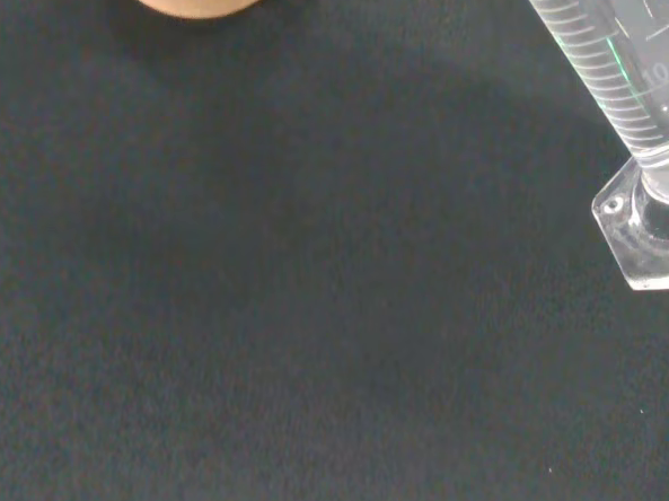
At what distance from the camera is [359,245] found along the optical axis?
0.257 metres

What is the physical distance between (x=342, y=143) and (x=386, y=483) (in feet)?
0.412

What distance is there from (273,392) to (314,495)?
3.9cm

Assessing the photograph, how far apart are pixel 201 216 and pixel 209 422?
0.075 metres

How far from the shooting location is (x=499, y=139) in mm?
262

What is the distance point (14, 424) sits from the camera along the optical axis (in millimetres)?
247

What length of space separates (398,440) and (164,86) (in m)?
0.158

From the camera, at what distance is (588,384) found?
0.254 m

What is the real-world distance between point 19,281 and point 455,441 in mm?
168

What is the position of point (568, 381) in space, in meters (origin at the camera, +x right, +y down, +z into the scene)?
(0.085, 0.048, 0.254)

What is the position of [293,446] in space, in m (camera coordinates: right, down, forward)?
(-0.015, 0.070, 0.248)

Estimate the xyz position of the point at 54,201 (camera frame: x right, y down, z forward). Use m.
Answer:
(-0.103, -0.018, 0.256)

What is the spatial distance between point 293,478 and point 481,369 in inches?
3.07

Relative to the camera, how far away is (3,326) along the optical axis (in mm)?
250

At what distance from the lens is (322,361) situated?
0.252 m

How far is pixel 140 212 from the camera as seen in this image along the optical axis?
0.256 meters

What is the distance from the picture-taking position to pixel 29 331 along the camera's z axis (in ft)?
0.821

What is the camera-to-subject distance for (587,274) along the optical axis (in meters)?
0.258
